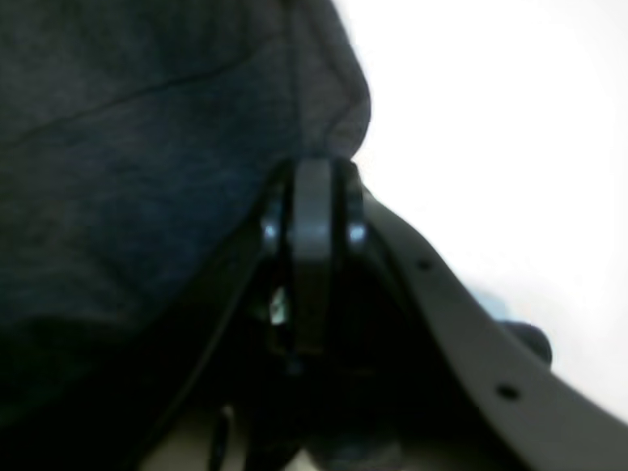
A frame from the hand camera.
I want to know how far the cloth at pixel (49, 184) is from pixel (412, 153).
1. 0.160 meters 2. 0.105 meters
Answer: 2
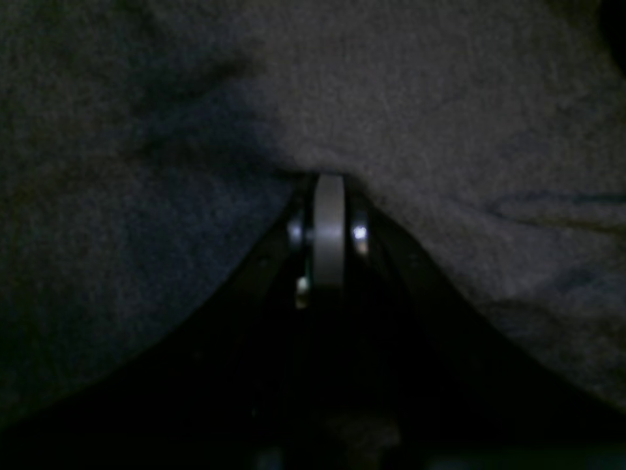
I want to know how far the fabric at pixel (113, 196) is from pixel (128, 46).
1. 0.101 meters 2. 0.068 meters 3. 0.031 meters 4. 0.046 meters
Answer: 4
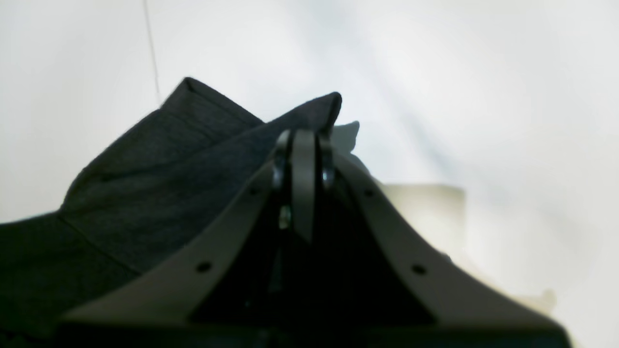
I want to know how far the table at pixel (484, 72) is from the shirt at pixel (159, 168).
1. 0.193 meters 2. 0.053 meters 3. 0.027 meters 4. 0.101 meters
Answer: 1
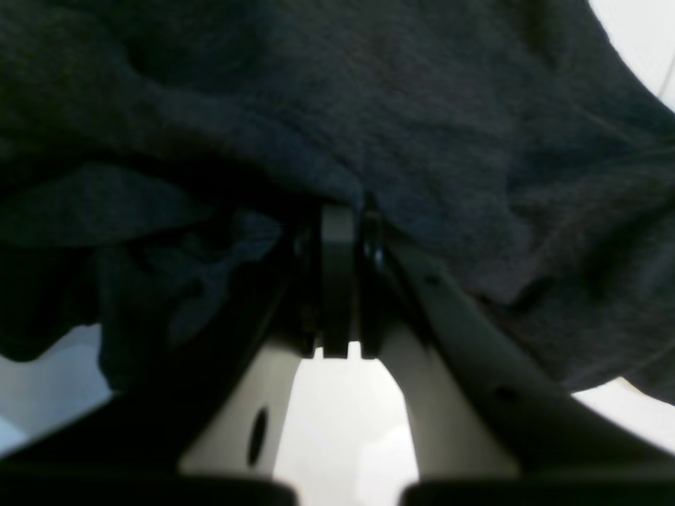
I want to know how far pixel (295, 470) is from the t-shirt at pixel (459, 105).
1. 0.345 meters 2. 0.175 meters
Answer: 2
